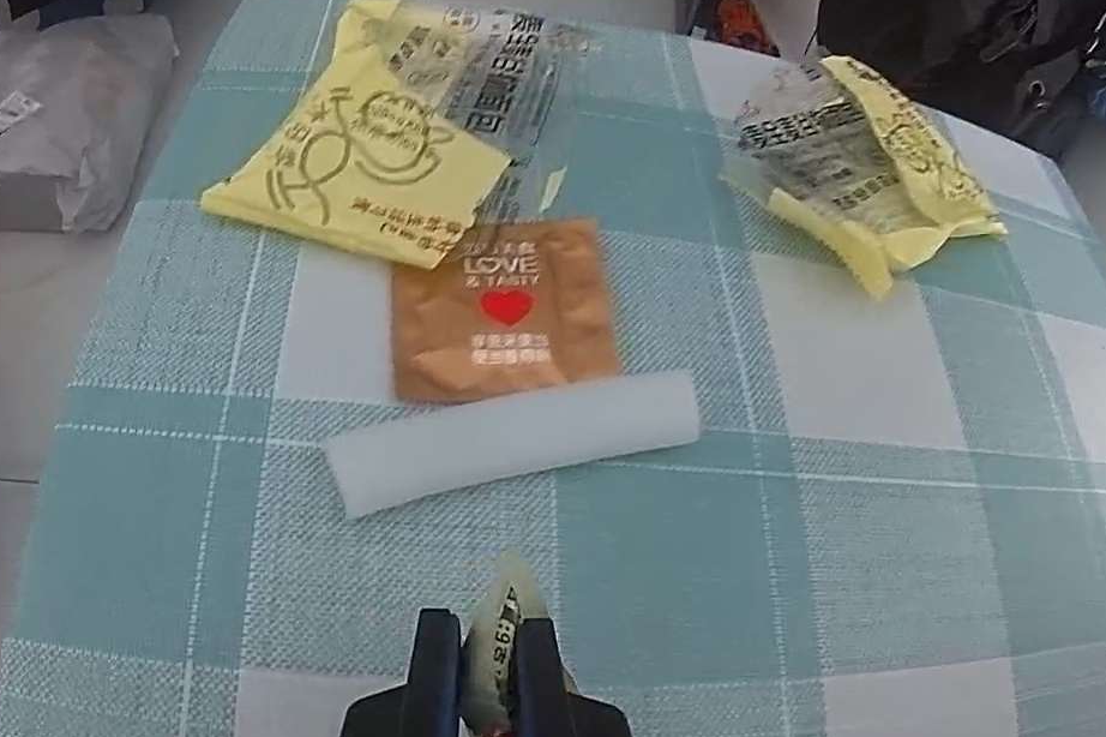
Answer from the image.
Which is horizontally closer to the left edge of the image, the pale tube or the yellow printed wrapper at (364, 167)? the yellow printed wrapper
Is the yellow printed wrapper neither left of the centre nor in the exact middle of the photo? no
